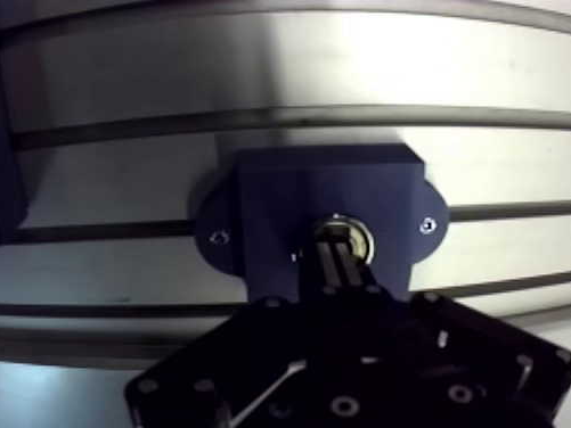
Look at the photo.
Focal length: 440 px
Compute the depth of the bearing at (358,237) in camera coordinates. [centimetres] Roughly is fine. Somewhere near 18 centimetres.
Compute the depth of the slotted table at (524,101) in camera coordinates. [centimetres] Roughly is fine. Somewhere near 18 centimetres.
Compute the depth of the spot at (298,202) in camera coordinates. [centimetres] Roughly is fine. Somewhere near 17 centimetres.
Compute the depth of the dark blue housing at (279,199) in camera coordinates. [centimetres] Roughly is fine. Somewhere near 17 centimetres.
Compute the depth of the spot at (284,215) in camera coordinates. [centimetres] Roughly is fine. Somewhere near 17 centimetres.
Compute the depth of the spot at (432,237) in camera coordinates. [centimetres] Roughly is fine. Somewhere near 20 centimetres.
